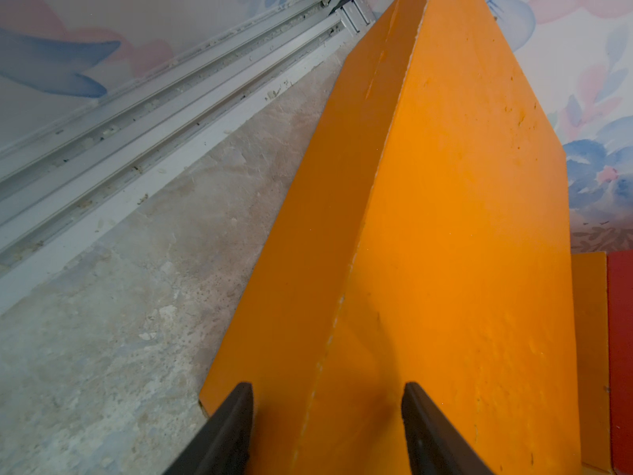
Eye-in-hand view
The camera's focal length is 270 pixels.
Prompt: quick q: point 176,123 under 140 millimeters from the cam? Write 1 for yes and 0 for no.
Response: 0

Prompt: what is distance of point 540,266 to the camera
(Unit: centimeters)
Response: 20 centimeters

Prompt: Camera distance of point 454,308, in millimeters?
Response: 126 millimeters

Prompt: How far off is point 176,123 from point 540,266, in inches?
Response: 12 inches

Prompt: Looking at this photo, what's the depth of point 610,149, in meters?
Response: 0.32 meters

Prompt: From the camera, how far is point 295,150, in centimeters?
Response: 23 centimeters

